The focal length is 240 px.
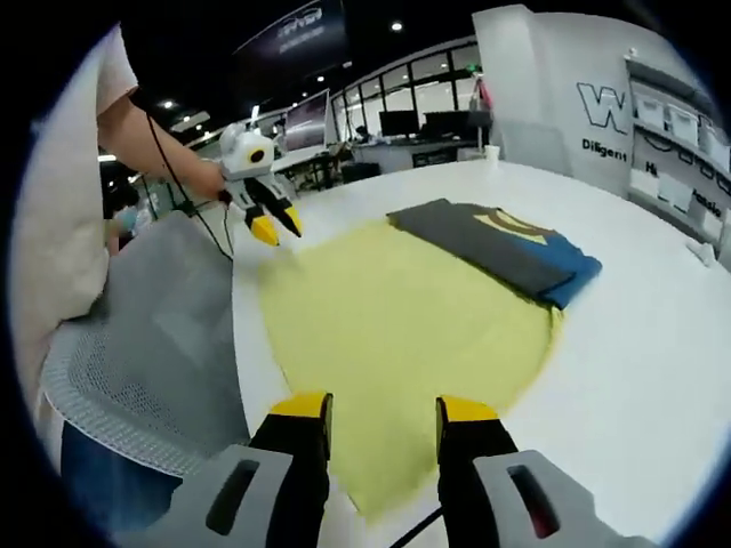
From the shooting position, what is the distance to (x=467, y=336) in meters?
0.20

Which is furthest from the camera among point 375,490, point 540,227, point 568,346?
point 540,227

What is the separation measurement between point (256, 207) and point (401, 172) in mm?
652

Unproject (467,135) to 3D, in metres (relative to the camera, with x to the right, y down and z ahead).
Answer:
(1.011, -1.722, 2.254)

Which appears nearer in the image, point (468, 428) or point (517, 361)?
point (468, 428)

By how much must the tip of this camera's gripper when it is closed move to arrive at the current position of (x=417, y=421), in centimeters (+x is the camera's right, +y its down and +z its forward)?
(1.5, 3.9, 2.0)

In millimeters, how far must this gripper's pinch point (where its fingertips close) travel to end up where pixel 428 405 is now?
49

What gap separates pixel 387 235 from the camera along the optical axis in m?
0.39

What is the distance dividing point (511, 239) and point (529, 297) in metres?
0.13

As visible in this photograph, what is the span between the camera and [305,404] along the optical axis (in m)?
0.09

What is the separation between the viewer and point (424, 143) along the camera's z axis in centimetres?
209.2

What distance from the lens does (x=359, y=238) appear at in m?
0.39

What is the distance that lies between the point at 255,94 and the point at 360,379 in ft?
22.73

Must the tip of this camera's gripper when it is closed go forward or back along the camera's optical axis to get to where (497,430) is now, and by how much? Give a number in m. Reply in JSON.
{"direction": "back", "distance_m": 0.060}

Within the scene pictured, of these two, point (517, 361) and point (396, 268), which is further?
point (396, 268)

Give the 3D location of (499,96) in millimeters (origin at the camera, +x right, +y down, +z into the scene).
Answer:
(1280, -2016, 1746)

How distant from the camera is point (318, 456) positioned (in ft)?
0.20

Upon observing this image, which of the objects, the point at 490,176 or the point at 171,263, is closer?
the point at 171,263

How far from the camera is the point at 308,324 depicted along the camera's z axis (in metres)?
0.24

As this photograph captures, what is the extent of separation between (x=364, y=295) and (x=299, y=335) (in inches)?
3.32

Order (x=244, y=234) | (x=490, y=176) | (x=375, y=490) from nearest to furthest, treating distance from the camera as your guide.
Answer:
(x=375, y=490)
(x=244, y=234)
(x=490, y=176)

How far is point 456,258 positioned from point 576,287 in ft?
0.53

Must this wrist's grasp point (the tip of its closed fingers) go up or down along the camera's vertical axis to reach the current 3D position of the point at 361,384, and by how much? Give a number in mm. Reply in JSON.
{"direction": "down", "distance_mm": 22}

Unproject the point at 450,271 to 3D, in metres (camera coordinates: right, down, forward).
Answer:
(0.085, -0.017, 0.280)

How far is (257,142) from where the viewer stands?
0.866 feet

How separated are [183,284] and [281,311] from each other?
0.470ft

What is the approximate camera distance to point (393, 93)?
3774mm
